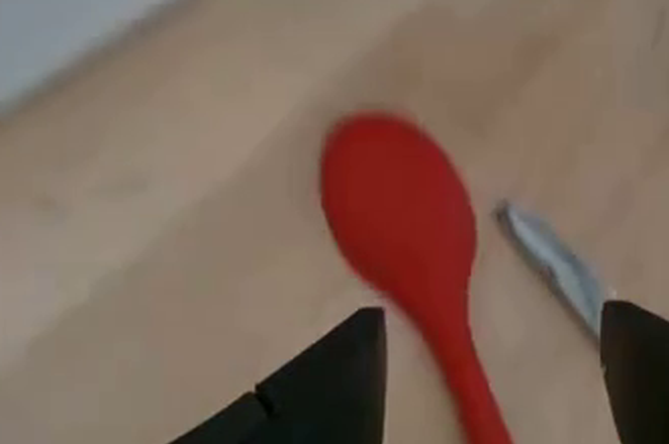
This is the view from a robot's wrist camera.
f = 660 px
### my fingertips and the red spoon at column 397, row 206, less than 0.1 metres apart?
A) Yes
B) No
A

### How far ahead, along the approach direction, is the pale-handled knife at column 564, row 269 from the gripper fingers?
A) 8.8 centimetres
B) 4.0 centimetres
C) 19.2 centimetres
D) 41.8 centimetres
A

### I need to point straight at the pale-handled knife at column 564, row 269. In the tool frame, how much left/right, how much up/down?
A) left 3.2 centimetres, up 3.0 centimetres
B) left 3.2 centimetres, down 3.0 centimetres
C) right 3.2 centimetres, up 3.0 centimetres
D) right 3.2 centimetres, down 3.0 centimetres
D

